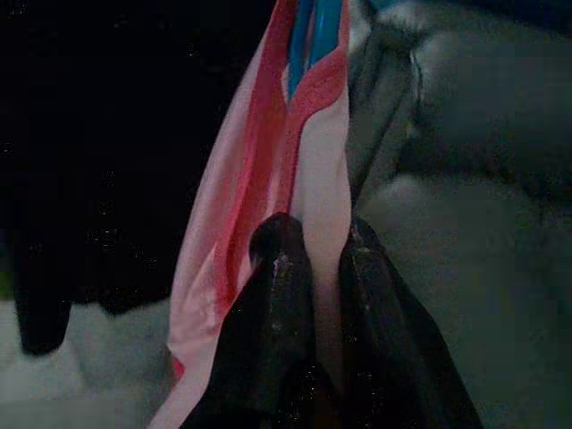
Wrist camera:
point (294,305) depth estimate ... 6.2 centimetres
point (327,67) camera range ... 9.7 centimetres
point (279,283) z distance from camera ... 6.5 centimetres
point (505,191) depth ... 54.7 centimetres
